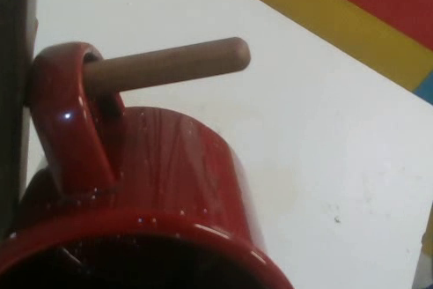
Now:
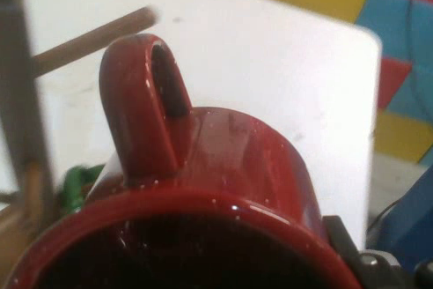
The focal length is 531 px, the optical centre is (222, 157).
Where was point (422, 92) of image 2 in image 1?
out of view
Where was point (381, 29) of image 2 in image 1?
out of view
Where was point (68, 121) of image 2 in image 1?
hidden
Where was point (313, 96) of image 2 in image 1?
[366, 172]
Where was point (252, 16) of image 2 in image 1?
[314, 61]
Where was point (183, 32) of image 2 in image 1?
hidden
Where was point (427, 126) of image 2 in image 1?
out of view
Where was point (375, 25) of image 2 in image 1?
out of view
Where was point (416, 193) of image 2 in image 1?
out of view
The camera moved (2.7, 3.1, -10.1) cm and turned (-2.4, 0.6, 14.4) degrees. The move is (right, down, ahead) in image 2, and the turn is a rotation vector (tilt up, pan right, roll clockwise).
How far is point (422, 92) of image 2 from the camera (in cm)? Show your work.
Same point in image 1: out of view, so can't triangulate
Depth ~ 116.4 cm
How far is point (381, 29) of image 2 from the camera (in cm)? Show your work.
Same point in image 1: out of view, so can't triangulate
Depth ~ 106.1 cm
